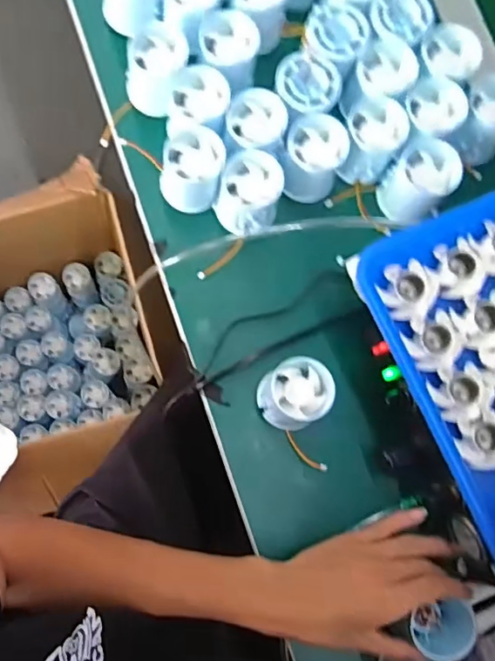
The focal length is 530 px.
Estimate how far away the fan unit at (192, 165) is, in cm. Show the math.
Opposite edges: (193, 126), (193, 215)
Real size: about 8.0 cm
Apparent size = 215 - 126 = 89 px
Depth = focal length * real size / apparent size = 530 * 8.0 / 89 = 47.6 cm
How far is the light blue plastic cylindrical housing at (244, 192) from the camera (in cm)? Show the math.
Opposite edges: (248, 149), (248, 234)
Real size: about 7.6 cm
Apparent size = 234 - 149 = 85 px
Depth = focal length * real size / apparent size = 530 * 7.6 / 85 = 47.4 cm
